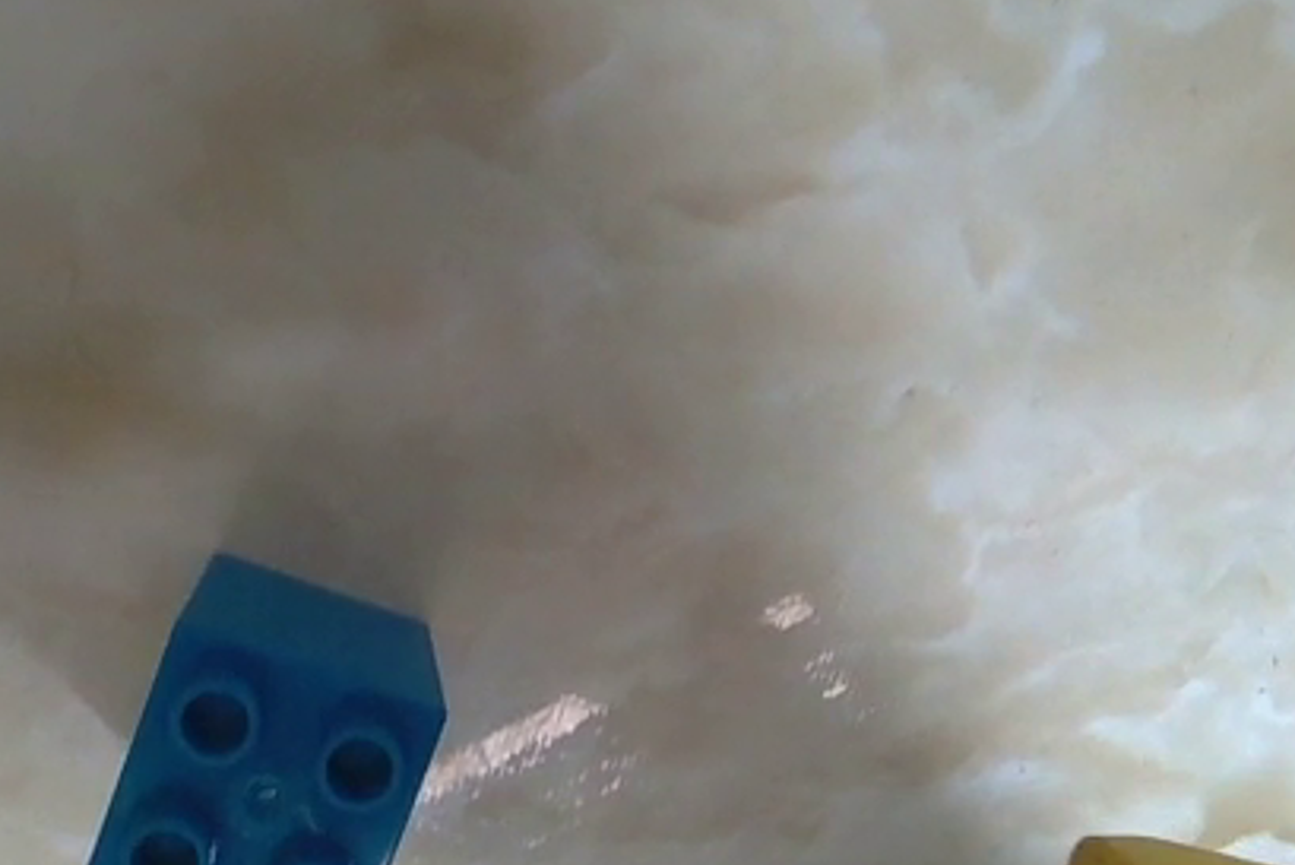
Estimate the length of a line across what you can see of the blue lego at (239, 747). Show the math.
Real span: about 3.2 cm
Endpoints: (142, 712), (413, 810)
Apparent span = sqrt((413 - 142)^2 + (810 - 712)^2) = 288 px
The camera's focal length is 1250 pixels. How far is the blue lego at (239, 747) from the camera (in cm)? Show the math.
Distance from the camera = focal length * real span / apparent span = 1250 * 3.2 / 288 = 13.9 cm
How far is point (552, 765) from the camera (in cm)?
17.9
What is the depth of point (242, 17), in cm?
16.4
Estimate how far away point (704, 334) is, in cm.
17.5
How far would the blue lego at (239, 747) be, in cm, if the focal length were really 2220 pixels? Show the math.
Distance from the camera = focal length * real span / apparent span = 2220 * 3.2 / 288 = 24.7 cm
